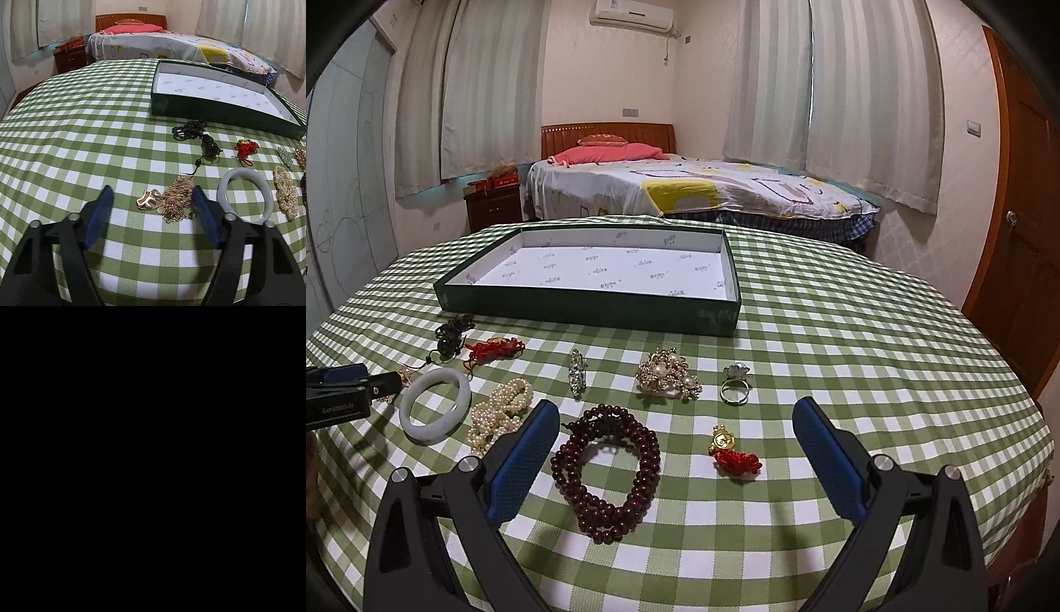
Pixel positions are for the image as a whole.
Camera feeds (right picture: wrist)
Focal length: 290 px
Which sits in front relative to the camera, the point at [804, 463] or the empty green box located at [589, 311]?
The point at [804, 463].
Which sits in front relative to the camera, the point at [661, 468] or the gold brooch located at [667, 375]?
The point at [661, 468].
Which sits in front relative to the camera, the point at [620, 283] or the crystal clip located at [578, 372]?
The crystal clip located at [578, 372].
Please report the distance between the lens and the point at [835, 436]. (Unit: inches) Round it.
Close to 3 in.
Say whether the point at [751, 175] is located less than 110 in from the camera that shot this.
yep
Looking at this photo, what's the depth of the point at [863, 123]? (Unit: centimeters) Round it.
About 104 cm from the camera.
